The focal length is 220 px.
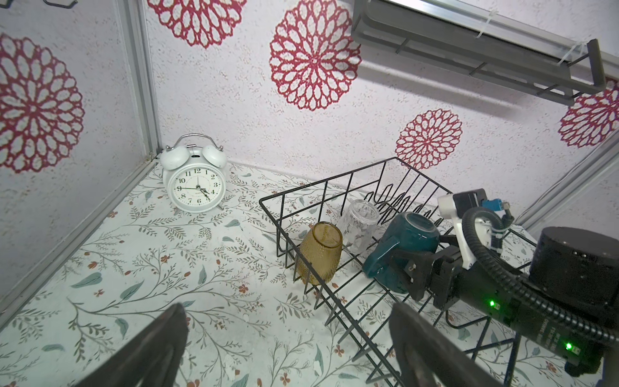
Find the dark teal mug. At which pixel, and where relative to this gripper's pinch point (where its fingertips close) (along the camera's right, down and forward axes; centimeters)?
(401, 244), offset (16.1, 2.4, 23.0)

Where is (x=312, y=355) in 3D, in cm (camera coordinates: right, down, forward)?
(2.5, 21.4, 30.0)

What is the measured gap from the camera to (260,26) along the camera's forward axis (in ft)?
1.413

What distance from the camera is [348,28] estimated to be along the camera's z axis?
43.7 cm

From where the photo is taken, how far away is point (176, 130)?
550mm

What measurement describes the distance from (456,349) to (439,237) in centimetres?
29.7

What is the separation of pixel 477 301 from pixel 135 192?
58.5cm

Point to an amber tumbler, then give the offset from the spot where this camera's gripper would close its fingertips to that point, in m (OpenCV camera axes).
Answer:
[320, 252], offset (0.037, 0.034, 0.224)

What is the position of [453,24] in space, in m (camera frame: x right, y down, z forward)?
(0.291, -0.286, 0.395)

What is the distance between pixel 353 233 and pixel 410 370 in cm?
32.4

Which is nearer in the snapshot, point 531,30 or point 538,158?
point 531,30

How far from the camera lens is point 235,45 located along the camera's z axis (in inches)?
17.61

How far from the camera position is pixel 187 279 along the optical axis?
339mm

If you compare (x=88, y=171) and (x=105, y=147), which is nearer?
(x=88, y=171)

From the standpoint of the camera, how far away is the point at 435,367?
0.216ft

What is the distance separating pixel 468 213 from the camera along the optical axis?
0.245 m

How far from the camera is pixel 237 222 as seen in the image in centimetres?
44.4

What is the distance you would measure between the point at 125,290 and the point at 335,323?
12.29 inches

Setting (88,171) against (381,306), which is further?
(88,171)
